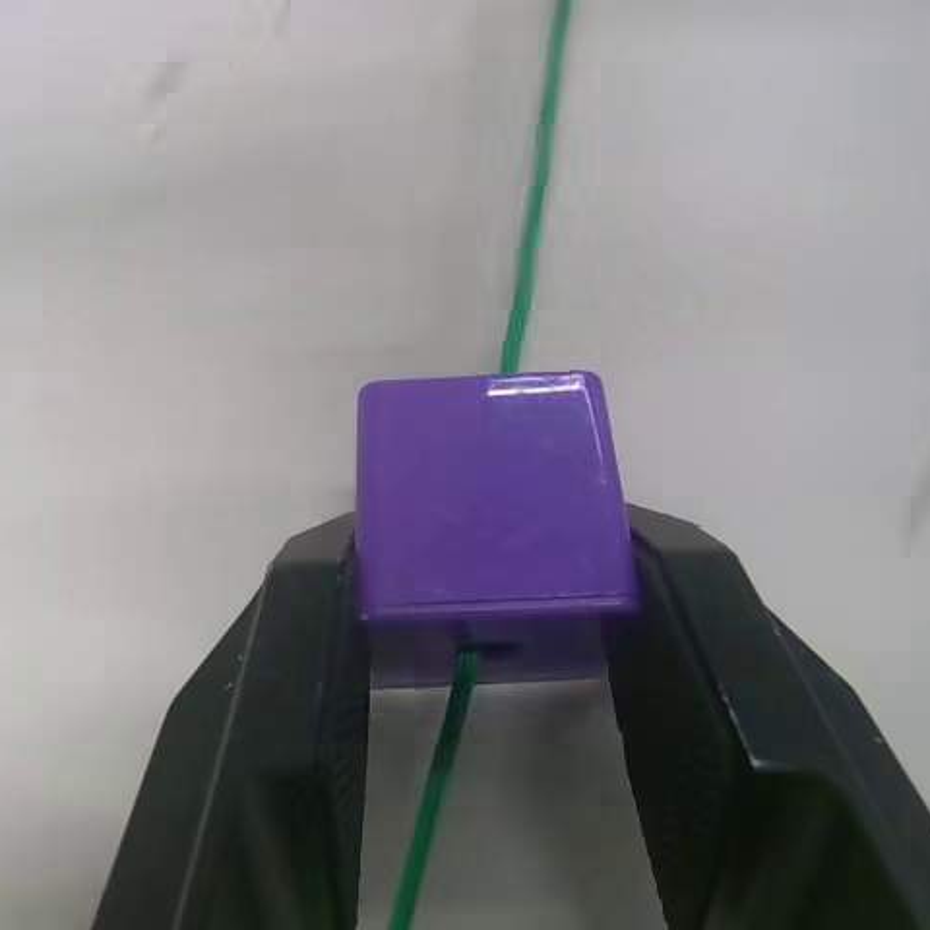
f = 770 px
How wide is the purple block where the fingers would close on it? (Unit: centimeters)
Answer: Approx. 2.8 centimeters.
